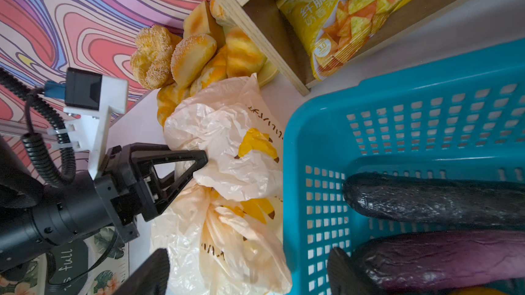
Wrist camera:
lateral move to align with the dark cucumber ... 15.7cm right.
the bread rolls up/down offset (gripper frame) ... 5.0cm up.
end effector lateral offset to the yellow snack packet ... 12.0cm right.
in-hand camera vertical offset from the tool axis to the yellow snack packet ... 10.5cm up.
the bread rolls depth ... 34.6cm.
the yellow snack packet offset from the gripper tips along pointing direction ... 19.9cm.
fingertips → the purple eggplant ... 17.0cm.
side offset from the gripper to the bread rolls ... 9.6cm left.
